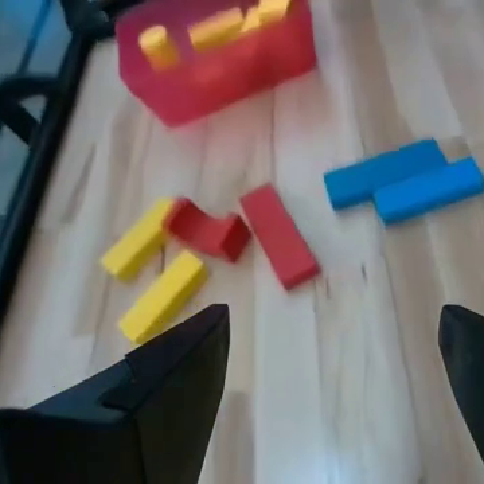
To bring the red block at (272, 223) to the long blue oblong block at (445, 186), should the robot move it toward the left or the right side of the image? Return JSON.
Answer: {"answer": "right"}
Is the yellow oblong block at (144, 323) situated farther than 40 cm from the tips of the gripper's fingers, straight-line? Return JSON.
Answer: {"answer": false}
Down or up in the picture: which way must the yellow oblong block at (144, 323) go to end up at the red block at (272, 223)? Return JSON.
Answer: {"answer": "up"}
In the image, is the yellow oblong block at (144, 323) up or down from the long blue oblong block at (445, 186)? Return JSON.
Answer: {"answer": "down"}
